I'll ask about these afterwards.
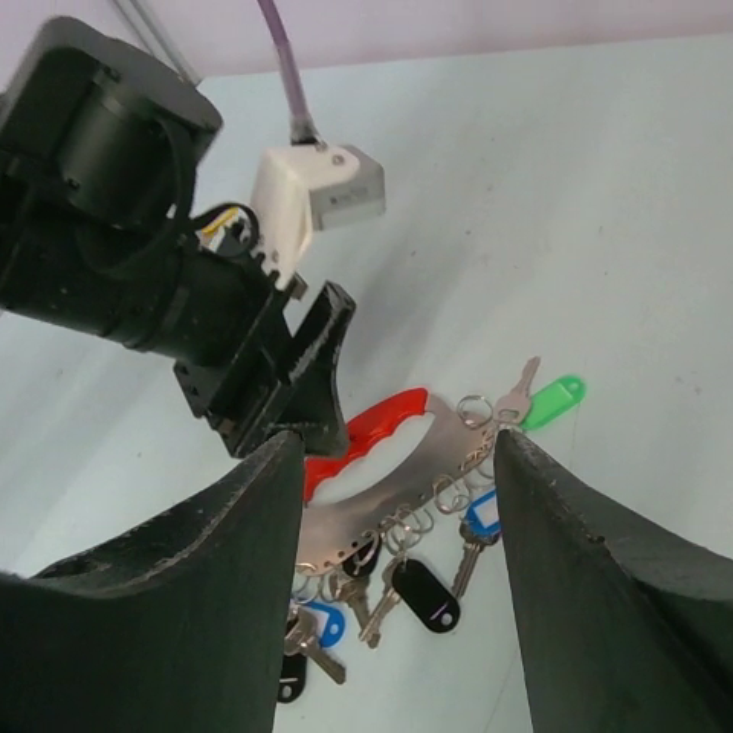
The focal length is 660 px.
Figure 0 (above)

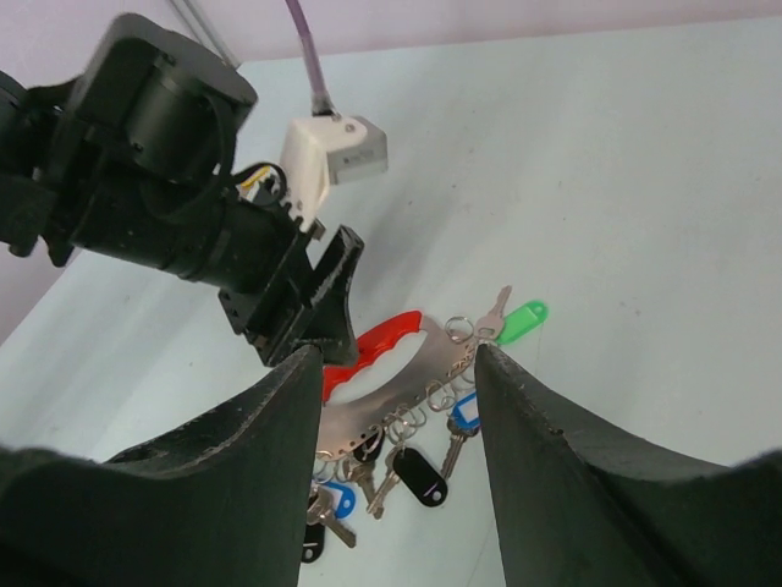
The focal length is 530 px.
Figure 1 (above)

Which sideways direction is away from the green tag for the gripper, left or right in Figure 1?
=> left
